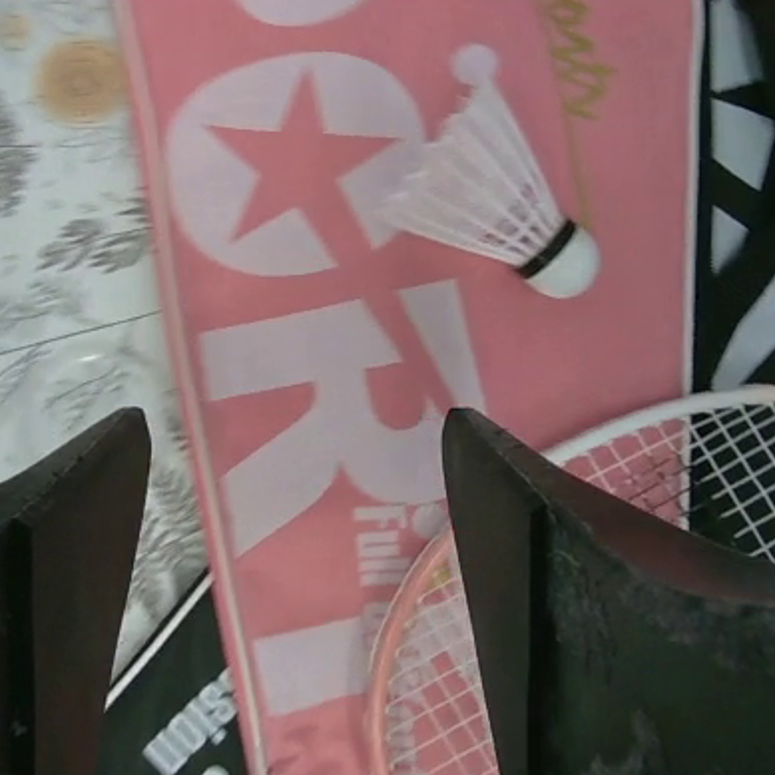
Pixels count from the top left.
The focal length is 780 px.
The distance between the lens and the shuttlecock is 25.6 cm.
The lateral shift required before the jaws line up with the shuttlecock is 6.1 cm to the right.
